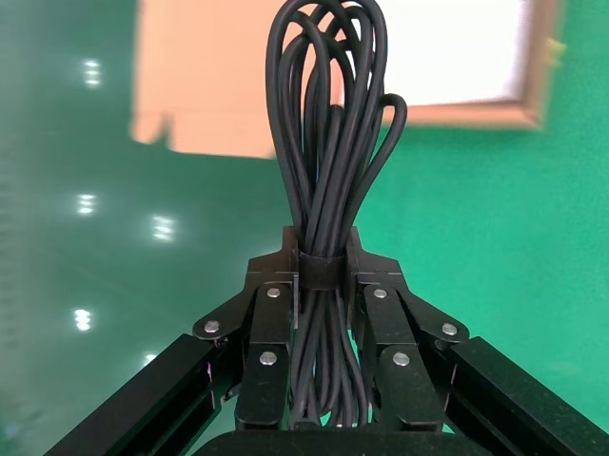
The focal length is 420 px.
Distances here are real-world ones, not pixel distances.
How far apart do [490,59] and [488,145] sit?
0.207 feet

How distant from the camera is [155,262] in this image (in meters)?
0.56

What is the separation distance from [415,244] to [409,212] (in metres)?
0.03

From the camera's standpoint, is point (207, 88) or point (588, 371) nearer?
point (588, 371)

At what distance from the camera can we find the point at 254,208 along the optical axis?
449 mm

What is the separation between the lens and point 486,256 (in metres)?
0.33

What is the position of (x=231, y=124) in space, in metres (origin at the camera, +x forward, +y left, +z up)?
(0.422, 0.074, 0.105)

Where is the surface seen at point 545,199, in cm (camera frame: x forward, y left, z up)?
(30.3, -17.6, 2.1)

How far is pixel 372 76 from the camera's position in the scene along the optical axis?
5.34 inches

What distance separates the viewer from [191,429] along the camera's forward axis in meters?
0.10

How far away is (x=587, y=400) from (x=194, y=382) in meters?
0.33

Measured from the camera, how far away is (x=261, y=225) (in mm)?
447

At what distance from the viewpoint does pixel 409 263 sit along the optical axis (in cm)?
36.7

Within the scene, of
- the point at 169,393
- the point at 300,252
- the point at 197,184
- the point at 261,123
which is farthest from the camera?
the point at 197,184

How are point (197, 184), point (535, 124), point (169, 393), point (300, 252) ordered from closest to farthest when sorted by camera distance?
point (169, 393), point (300, 252), point (535, 124), point (197, 184)

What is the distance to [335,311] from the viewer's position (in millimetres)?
155

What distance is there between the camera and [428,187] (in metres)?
0.35

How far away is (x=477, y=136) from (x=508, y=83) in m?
0.04

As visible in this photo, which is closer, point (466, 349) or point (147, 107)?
point (466, 349)

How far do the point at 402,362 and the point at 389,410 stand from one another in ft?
0.04

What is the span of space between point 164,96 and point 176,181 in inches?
4.05

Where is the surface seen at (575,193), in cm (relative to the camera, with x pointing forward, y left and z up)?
(29.2, -19.0, 2.4)

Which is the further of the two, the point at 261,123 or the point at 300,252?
the point at 261,123
